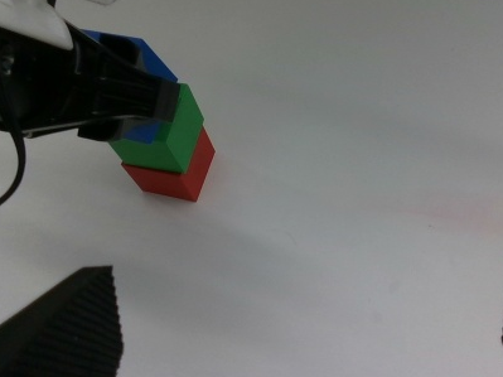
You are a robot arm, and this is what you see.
How much do the fingers need to go left or right to get in line with the small solid bright-green cube located at (165, 155)? Reply in plain English. -> It's 10.1 cm left.
The small solid bright-green cube located at (165, 155): how far in front of the fingers, along the direction the hand points? Reply in plain English. -> About 28.7 cm, forward only.
